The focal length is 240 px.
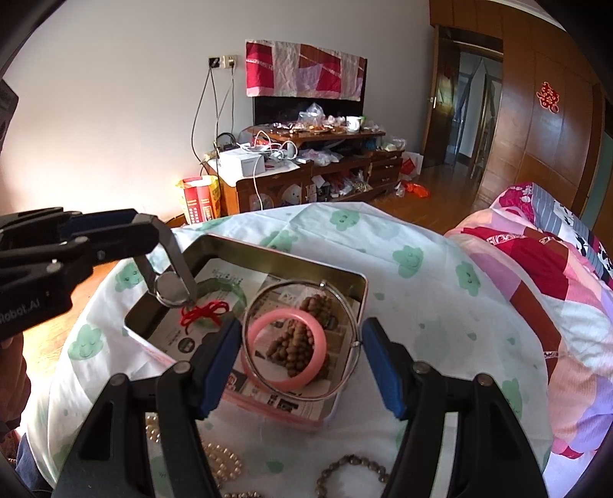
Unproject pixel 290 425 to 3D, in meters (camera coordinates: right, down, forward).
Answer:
(-0.006, 0.123, 0.145)

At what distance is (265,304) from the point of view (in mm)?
247

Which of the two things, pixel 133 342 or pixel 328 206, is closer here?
pixel 133 342

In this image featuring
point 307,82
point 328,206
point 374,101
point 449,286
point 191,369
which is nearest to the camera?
point 191,369

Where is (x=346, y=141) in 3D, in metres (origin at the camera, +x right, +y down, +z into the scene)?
(0.334, -0.837, 1.467)

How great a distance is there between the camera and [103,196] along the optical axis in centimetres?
96.9

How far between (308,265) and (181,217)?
1375mm

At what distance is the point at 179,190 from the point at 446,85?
3.330m

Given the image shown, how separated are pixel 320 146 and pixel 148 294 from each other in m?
1.409

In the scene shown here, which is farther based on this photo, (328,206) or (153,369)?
(328,206)

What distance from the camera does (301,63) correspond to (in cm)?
101.3

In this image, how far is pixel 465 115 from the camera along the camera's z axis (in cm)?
290.2

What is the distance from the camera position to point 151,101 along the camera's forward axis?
33.48 inches

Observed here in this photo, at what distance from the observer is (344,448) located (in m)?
0.138

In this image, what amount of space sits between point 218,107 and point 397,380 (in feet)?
4.825

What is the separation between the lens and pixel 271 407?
0.130 metres

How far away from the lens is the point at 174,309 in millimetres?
232

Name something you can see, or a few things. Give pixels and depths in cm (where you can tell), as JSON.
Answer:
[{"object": "red cord", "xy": [203, 312]}, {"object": "pink bangle", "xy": [307, 377]}, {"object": "thin silver bangle", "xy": [303, 337]}, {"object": "metal tin", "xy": [284, 256], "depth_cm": 24.6}, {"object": "silver mesh-band watch", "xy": [171, 287]}, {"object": "brown bead bracelet", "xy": [353, 461]}]
